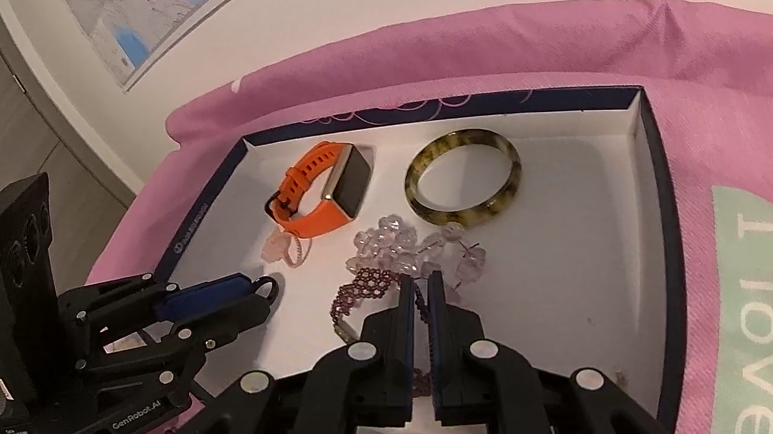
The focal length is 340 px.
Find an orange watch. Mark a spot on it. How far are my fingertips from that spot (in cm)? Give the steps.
Where the fingertips would meet: at (418, 294), depth ≈ 12.9 cm
Orange watch: at (337, 208), depth ≈ 17.8 cm
Forward = object depth - fingertip depth = 17.8 - 12.9 = 4.9 cm
Right of the fingertips ≈ -4.3 cm
Down from the fingertips ≈ -3.2 cm
Distance = √(forward² + right² + down²) = √(4.9² + (-4.3)² + (-3.2)²) = 7.3 cm
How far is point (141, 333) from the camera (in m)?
0.166
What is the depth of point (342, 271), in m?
0.170
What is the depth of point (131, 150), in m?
0.822
